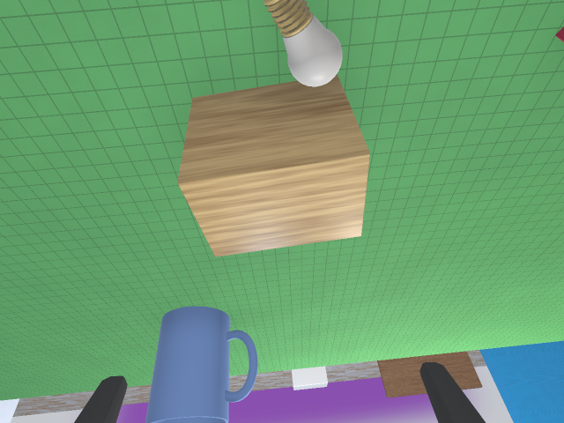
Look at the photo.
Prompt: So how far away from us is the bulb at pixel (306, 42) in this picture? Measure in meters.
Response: roughly 0.152m

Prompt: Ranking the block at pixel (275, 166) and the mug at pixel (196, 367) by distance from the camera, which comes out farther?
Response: the mug

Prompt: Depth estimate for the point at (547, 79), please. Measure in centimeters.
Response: roughly 20.4cm

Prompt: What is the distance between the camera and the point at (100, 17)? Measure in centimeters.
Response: roughly 15.7cm

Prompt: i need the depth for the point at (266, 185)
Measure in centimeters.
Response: roughly 15.0cm

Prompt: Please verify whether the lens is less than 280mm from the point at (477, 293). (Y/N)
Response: N

